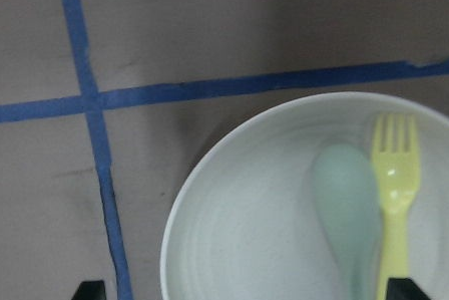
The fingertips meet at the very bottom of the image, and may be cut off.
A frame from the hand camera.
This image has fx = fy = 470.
Input: How far does the fork seen at <396, 143> sit to either side of the jaws? Answer in inches.
Output: 3.3 right
Input: Forward gap along the gripper's axis between gripper tips and the pale teal spoon seen at <345, 186>? Answer in inches. Just the number.
Output: 4.5
Input: left or right to line up w/ the pale teal spoon seen at <345, 186>?
Output: right
Input: Is the fork seen at <396, 143> still farther away than 3 inches along the line the tool tip is pointing? (Y/N)
Output: Y.
